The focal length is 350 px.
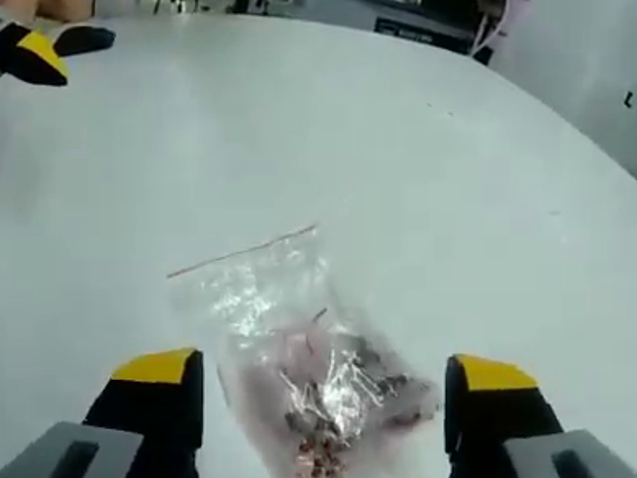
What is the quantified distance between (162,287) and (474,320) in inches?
7.02

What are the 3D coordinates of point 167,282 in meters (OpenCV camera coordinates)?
(-0.077, 0.024, 0.165)

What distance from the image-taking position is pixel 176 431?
0.238ft

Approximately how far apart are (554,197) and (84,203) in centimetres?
47.2

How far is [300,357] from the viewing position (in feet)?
0.512

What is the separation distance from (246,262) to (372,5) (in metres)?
2.330

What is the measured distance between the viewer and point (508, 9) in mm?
1855

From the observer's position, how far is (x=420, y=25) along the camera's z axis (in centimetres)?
201.3

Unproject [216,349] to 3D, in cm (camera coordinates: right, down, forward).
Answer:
(-4.6, 5.2, 14.8)

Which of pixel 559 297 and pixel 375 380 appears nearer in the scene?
pixel 375 380

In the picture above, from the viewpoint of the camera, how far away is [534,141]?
48.7 cm

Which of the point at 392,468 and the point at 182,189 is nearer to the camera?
the point at 392,468

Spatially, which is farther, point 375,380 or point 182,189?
point 182,189

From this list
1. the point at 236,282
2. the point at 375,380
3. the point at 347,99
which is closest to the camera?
the point at 375,380

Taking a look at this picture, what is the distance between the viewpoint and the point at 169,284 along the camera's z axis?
16.5 cm

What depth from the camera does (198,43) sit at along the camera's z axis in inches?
17.67

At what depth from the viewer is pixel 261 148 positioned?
0.271m

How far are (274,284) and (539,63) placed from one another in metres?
2.597

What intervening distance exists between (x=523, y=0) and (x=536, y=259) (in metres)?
2.645

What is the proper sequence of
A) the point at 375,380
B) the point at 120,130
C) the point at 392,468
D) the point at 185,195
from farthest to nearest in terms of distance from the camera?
1. the point at 120,130
2. the point at 185,195
3. the point at 375,380
4. the point at 392,468

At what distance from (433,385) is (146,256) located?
0.539 feet

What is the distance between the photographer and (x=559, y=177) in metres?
0.406

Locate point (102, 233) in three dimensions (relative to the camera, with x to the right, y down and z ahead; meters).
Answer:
(-0.125, 0.000, 0.173)
